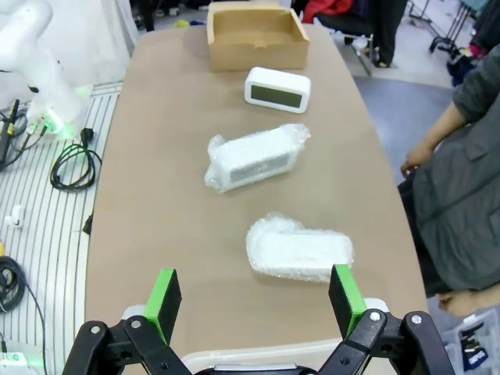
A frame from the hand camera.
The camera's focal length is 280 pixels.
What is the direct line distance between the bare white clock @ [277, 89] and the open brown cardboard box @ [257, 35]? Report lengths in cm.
31.8 centimeters
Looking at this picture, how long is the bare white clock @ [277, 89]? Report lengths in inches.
5.4 inches
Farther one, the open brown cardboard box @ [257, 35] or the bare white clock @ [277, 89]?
the open brown cardboard box
